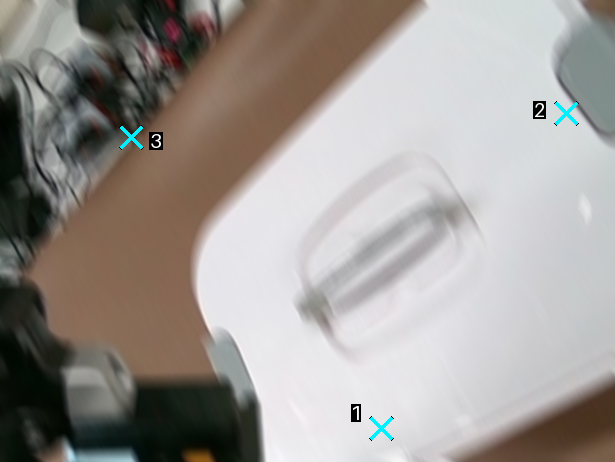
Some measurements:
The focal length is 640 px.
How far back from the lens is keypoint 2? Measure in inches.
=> Depth: 13.1 inches.
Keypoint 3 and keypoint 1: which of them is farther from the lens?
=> Looks like keypoint 3.
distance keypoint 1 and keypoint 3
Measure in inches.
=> Just about 22.4 inches.
